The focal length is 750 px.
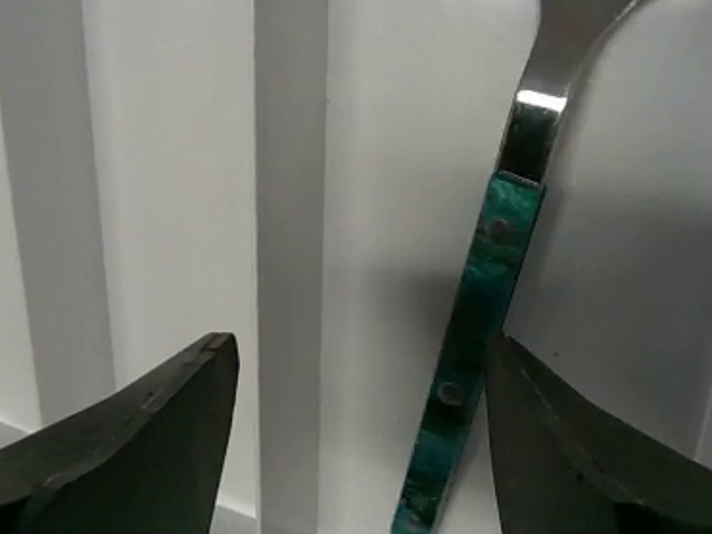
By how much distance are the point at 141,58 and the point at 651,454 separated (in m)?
0.18

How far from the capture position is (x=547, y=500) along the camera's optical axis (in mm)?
93

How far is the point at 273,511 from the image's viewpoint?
21.8cm

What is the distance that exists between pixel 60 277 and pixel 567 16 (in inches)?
6.50

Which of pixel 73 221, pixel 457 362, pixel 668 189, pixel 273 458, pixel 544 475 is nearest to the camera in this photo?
pixel 544 475

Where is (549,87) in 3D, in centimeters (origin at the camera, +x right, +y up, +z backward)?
(4.2, 3.9, -16.1)

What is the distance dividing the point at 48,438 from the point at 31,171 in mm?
141

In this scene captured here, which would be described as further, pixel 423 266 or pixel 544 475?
pixel 423 266

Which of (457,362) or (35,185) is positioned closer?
(457,362)

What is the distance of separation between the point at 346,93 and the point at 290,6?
0.98 inches

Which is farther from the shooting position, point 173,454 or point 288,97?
point 288,97

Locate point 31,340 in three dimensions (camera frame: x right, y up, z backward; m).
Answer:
(-0.097, -0.022, -0.230)

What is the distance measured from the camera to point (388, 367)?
20.7 cm

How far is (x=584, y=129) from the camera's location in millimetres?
162

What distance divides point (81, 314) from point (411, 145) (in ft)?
0.42

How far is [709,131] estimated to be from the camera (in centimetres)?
15.1

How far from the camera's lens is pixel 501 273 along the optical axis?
0.17 m

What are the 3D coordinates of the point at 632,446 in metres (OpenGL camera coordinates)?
(0.034, -0.022, -0.089)

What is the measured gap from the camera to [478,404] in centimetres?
19.1

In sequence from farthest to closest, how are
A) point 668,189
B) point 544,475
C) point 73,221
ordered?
point 73,221, point 668,189, point 544,475

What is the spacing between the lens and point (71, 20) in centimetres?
21.7

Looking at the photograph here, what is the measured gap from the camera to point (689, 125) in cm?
15.2

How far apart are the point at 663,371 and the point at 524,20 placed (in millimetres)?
86
